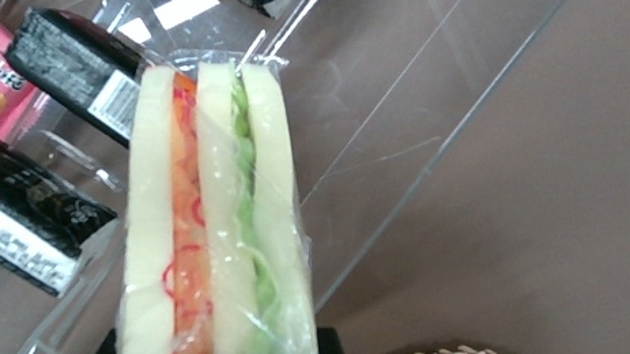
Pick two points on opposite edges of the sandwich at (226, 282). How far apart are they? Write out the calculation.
Real size ~ 4.9 cm
Opposite edges: (124, 276), (309, 287)
Size in the image = sqrt((309 - 124)**2 + (287 - 276)**2) = 185 px
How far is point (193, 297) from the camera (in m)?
0.134
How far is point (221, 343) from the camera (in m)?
0.127
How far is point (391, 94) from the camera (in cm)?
33.3
